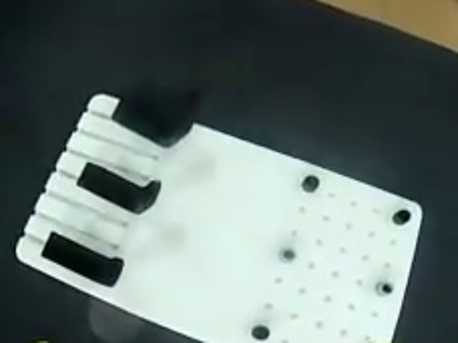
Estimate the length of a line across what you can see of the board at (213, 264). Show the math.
True size ≈ 15.7 cm
Edges: (188, 336), (255, 145)
Size in the image = √((255 - 188)² + (336 - 145)²) = 202 px
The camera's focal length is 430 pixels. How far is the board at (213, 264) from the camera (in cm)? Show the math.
Distance from the camera = focal length × true size / size in the image = 430 × 15.7 / 202 = 33.4 cm
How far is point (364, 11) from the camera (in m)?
1.367
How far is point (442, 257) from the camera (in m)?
0.317
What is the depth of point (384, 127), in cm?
35.5
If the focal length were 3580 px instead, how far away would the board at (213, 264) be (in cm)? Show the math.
Distance from the camera = focal length × true size / size in the image = 3580 × 15.7 / 202 = 278.2 cm
